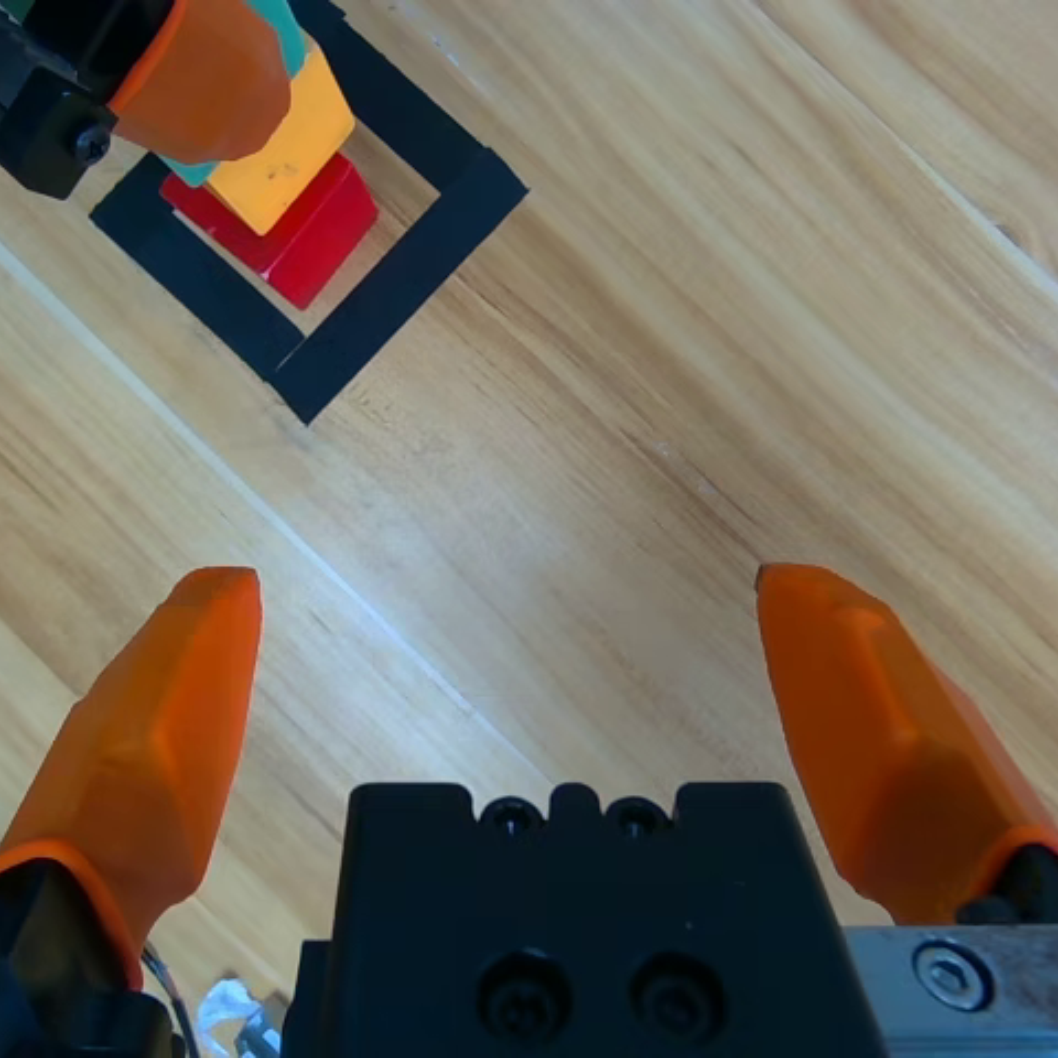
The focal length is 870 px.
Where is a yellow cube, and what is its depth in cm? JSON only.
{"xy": [258, 186], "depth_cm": 21.6}
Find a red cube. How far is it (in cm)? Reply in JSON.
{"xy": [311, 241], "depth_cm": 24.8}
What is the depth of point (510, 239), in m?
0.27
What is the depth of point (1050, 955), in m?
0.07
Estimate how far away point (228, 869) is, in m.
0.28
